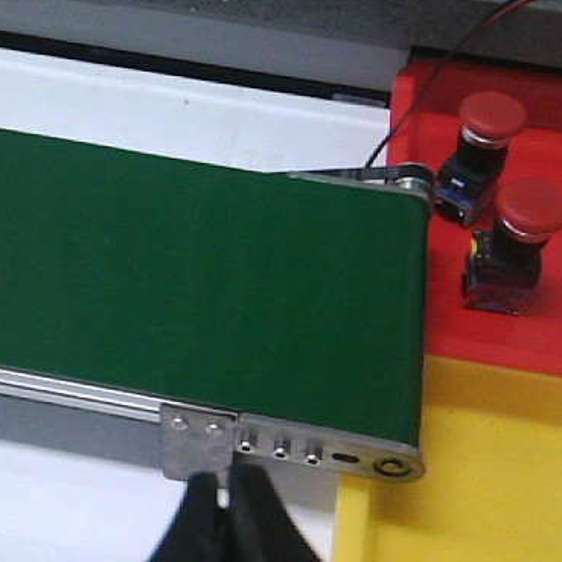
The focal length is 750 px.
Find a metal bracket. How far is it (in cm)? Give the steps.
Pixel: (206, 440)
Edges: (163, 440), (423, 457)
Span in pixels = √((423 - 163)² + (457 - 440)²) = 261 px
Real span ≈ 11.4 cm
Distance from the camera = focal length × real span / span in pixels = 750 × 11.4 / 261 = 32.8 cm
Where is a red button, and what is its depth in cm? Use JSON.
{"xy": [494, 114], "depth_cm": 43.0}
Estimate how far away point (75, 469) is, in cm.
37.8
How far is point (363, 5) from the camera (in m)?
0.490
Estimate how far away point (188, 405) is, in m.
0.321
